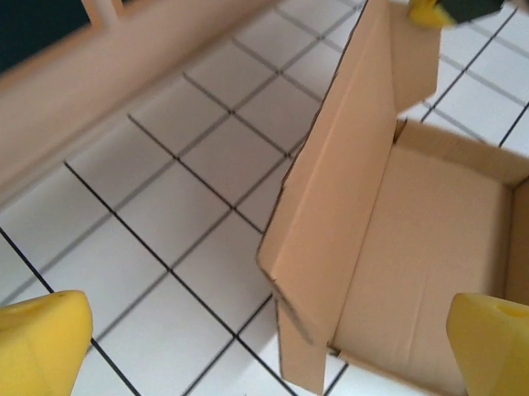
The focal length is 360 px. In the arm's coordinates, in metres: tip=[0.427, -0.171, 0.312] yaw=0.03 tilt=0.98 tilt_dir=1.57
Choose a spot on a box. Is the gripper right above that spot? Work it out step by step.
Box: at (400, 215)
Going straight down, the gripper lands at: (255, 363)
Error right in the image: about 0.172 m
Error up in the image: about 0.159 m
Image right, in the arm's axes = (cos(yaw), sin(yaw)) = (cos(0.03), sin(0.03)) = (1.000, 0.030)
Image up, in the arm's axes = (-sin(yaw), cos(yaw)) = (-0.030, 1.000)
Move = error right * image right + error up * image up = 0.172 * (1.000, 0.030) + 0.159 * (-0.030, 1.000) = (0.167, 0.164) m
Target = tip + move = (0.427, -0.171) + (0.167, 0.164) = (0.594, -0.007) m
Distance to move = sqrt(0.167^2 + 0.164^2) = 0.234 m
Lined up (within 0.02 m)? 0.234 >= 0.02, so no
